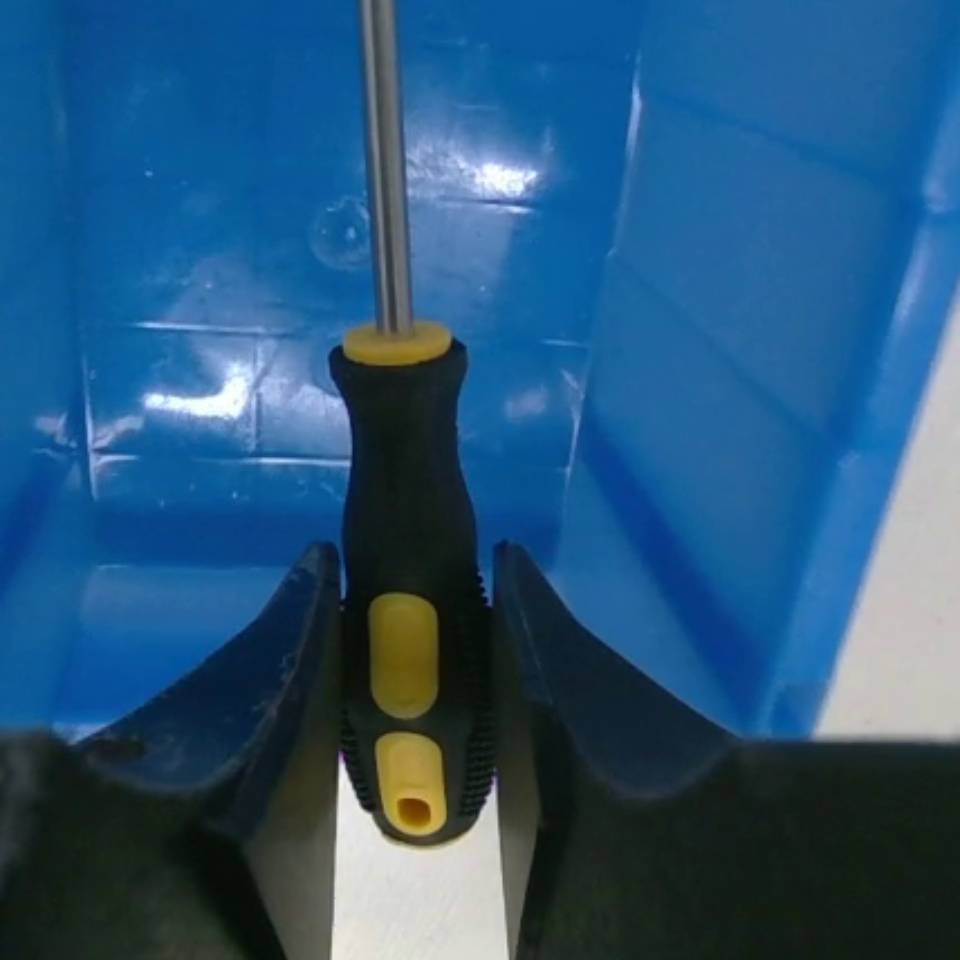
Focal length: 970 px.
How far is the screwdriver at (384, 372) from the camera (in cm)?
13.2
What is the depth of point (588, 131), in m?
0.217
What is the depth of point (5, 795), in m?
0.036
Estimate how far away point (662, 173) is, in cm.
19.9
